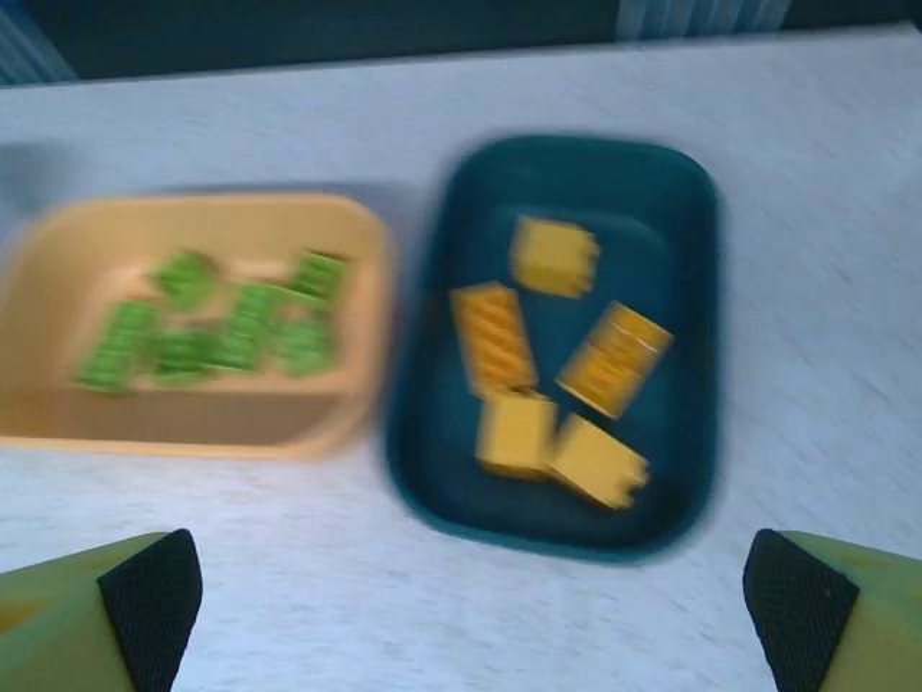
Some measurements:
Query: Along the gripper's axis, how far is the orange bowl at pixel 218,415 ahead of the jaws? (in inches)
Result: 9.2 inches
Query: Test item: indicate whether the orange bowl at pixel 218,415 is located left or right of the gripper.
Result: Left
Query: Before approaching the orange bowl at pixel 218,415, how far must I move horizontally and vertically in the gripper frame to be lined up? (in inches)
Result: Left by 6.2 inches, down by 4.8 inches
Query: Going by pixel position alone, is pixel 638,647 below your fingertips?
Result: Yes
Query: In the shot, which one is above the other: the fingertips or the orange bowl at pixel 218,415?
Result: The orange bowl at pixel 218,415
